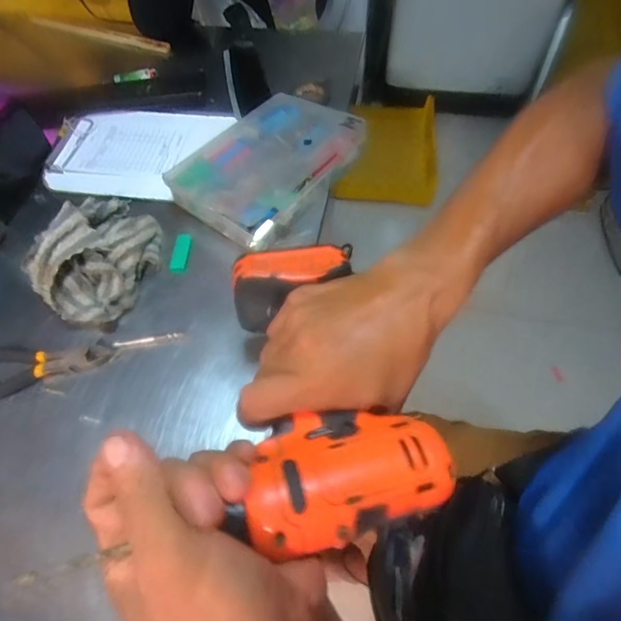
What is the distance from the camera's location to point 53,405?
345 mm

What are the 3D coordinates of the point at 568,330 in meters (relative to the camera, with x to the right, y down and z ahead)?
(0.840, 0.065, 1.330)

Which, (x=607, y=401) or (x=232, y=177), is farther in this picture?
(x=607, y=401)

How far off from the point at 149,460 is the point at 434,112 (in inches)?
68.89

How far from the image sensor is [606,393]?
119.2 centimetres

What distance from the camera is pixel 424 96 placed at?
5.173ft

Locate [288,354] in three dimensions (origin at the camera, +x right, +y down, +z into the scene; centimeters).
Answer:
(-1.2, 2.5, 22.9)

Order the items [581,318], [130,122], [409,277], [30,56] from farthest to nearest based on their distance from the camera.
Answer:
[581,318] → [30,56] → [130,122] → [409,277]

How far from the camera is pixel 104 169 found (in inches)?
19.25

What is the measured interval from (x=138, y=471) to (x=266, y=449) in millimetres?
65

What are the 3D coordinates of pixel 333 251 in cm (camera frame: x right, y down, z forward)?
(1.7, -4.2, 29.4)

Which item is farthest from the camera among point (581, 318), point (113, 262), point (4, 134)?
point (581, 318)

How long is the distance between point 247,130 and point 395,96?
1.331 meters

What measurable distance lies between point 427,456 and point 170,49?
68.3 centimetres

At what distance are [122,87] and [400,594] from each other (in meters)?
0.687

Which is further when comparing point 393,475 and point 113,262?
point 113,262

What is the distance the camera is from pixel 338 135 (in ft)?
1.445

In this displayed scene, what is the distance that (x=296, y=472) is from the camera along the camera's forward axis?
203mm

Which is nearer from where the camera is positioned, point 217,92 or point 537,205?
point 537,205

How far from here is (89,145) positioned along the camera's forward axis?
50.7 cm

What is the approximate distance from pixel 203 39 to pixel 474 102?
1236 mm

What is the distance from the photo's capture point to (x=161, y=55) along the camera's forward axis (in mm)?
630

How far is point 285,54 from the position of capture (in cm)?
63.1
